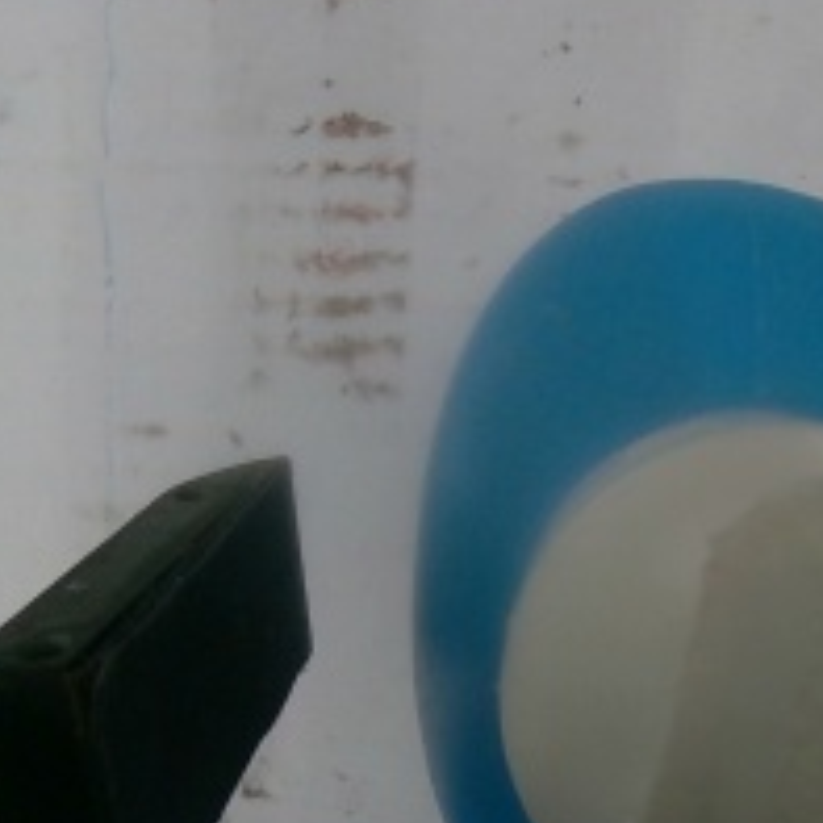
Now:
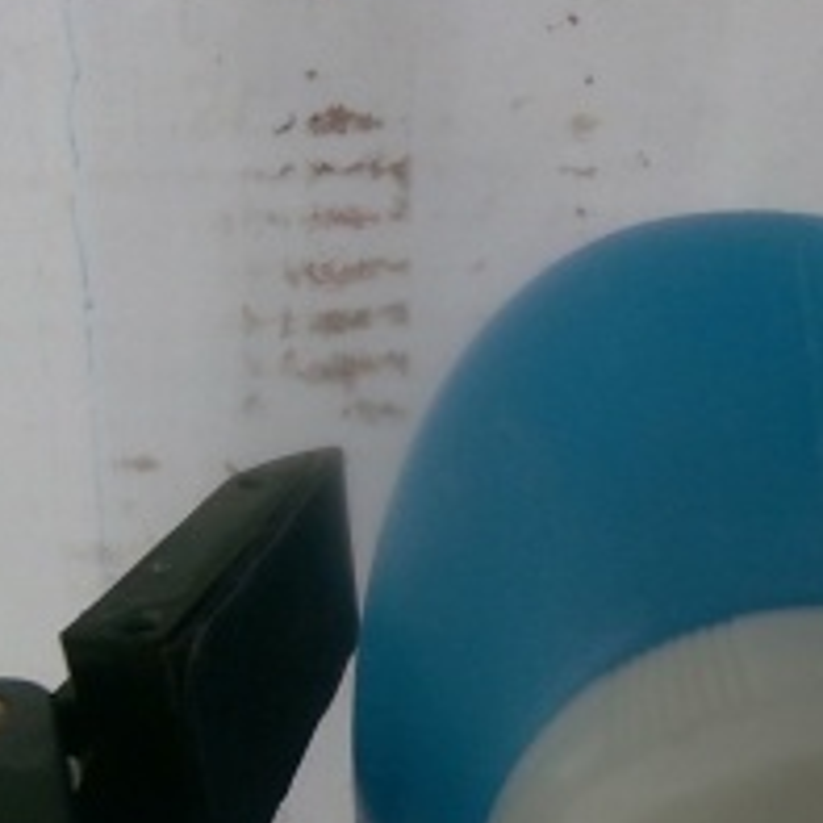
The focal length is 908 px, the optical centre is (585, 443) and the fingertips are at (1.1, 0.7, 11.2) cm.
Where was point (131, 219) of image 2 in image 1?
[154, 205]
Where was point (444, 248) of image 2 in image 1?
[441, 245]
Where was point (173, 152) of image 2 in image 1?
[197, 146]
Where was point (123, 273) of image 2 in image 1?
[143, 254]
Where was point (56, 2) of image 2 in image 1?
[98, 6]
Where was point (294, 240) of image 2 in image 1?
[304, 231]
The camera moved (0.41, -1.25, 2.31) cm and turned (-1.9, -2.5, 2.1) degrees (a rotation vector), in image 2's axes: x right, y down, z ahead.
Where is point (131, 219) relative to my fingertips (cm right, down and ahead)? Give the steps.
Same point in image 1: (154, 205)
Lens distortion: small
Corrected for the turn = (154, 205) rotated by (1.9, 2.5, -2.1) degrees = (189, 193)
Shift in x = 189 − 131 = 58 px
Pixels from centre = 189 − 585 = -396 px
Depth = (focal length × move right − pixels from centre × move ahead) ÷ shift = (908 × 0.41 − (-396) × 2.31) ÷ 58 = (372.28 − (-914.76)) ÷ 58 = 1287.04 ÷ 58 = 22.2 cm
Right of the camera = (x − centre x) × depth ÷ focal length = (131 − 585) × 22.2 ÷ 908 = -11.1 cm
Down from the camera = (y − centre y) × depth ÷ focal length = (219 − 443) × 22.2 ÷ 908 = -5.5 cm
From the fingertips = (right, down, depth) − fingertips = (-11.1, -5.5, 22.2) − (1.1, 0.7, 11.2) = (-12.2, -6.2, 11.0) cm
Between the fingers? no
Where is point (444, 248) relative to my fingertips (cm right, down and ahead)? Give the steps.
Same point in image 1: (441, 245)
Lens distortion: small
Corrected for the turn = (441, 245) rotated by (1.9, 2.5, -2.1) degrees = (473, 219)
Shift in x = 473 − 444 = 29 px
Pixels from centre = 473 − 585 = -112 px
Depth = (focal length × move right − pixels from centre × move ahead) ÷ shift = (908 × 0.41 − (-112) × 2.31) ÷ 29 = (372.28 − (-258.72)) ÷ 29 = 631 ÷ 29 = 21.8 cm
Right of the camera = (x − centre x) × depth ÷ focal length = (444 − 585) × 21.8 ÷ 908 = -3.4 cm
Down from the camera = (y − centre y) × depth ÷ focal length = (248 − 443) × 21.8 ÷ 908 = -4.7 cm
From the fingertips = (right, down, depth) − fingertips = (-3.4, -4.7, 21.8) − (1.1, 0.7, 11.2) = (-4.5, -5.4, 10.6) cm
Between the fingers? no
